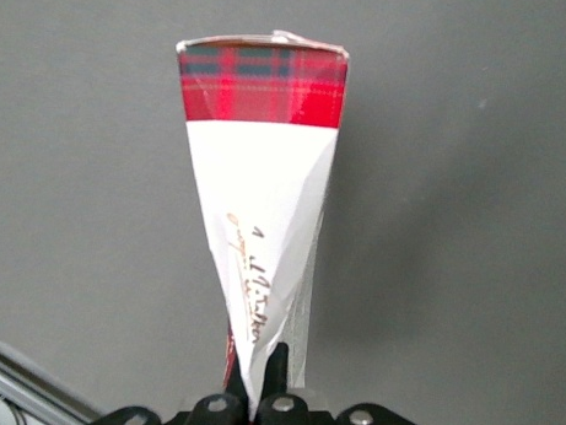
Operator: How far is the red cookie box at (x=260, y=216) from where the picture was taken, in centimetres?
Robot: 13.1 centimetres.
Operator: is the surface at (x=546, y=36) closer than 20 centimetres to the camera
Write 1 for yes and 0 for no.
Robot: 0
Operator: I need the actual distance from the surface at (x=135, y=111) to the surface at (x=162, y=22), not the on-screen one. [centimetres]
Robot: 6.5 centimetres.
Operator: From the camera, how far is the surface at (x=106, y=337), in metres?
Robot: 0.388 metres.
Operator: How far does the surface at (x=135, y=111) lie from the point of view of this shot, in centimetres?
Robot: 34.6 centimetres.
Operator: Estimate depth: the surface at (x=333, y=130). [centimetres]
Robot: 13.3 centimetres.
